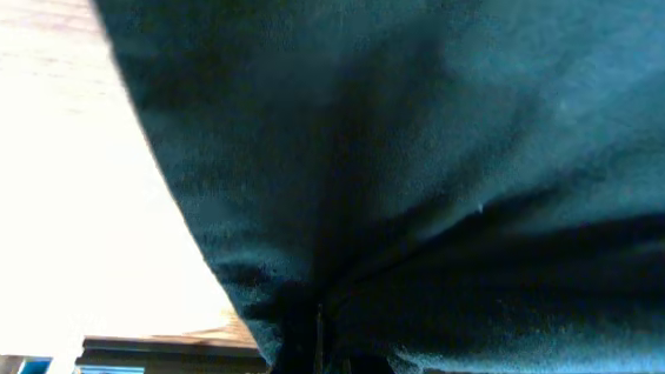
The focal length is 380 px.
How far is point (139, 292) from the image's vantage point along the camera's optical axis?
22.4 cm

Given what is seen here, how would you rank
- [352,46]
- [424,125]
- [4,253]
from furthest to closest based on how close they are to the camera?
[4,253], [424,125], [352,46]

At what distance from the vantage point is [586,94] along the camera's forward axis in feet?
0.388

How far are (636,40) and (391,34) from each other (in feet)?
0.223

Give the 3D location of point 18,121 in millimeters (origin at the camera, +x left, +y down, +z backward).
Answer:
(99, -21, -120)

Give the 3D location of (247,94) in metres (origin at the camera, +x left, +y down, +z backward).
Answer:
(0.025, -0.027, -0.114)

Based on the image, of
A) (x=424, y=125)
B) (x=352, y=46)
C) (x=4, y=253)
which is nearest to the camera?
(x=352, y=46)

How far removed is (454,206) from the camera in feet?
0.481

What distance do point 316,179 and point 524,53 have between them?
76 millimetres

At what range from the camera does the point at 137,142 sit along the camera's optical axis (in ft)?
0.419

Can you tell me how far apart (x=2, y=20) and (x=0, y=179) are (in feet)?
0.247

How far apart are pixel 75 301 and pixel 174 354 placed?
0.093 m

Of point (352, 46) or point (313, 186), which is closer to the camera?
point (352, 46)

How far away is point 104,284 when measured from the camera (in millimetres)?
216

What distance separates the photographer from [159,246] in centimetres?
18.1

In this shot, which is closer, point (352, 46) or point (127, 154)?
point (352, 46)

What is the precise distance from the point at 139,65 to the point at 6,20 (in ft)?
0.100

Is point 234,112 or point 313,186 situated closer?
point 234,112

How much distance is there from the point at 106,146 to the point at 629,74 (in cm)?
16.6

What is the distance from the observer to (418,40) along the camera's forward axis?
0.328 feet

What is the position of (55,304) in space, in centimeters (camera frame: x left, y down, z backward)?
(17.6, 7.4, -24.0)

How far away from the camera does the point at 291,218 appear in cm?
15.0

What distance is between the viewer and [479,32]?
10.0cm
